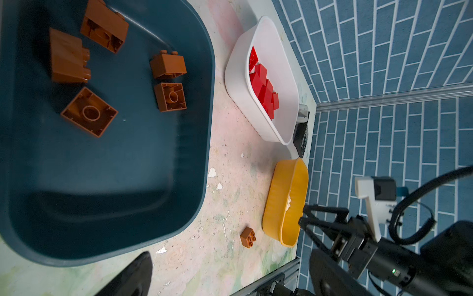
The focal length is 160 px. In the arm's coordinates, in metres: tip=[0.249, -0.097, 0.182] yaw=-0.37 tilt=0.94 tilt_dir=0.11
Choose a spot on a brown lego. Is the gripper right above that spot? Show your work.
Brown lego: pixel (87, 111)
Where the gripper would land: (120, 198)
Offset right in the image ≈ -0.027 m
Offset up in the image ≈ 0.091 m
Image right, in the arm's axes = (cos(yaw), sin(yaw)) = (cos(-0.37), sin(-0.37)) = (0.932, -0.362)
Image up, in the arm's axes = (-sin(yaw), cos(yaw)) = (0.362, 0.932)
Move = offset right × image right + offset up × image up = -0.027 × (0.932, -0.362) + 0.091 × (0.362, 0.932) = (0.008, 0.095) m
Target = tip + move = (0.249, -0.097) + (0.008, 0.095) = (0.257, -0.002) m
Length of the move = √(0.008² + 0.095²) = 0.095 m
Lined up (within 0.02 m)? 0.095 ≥ 0.02, so no
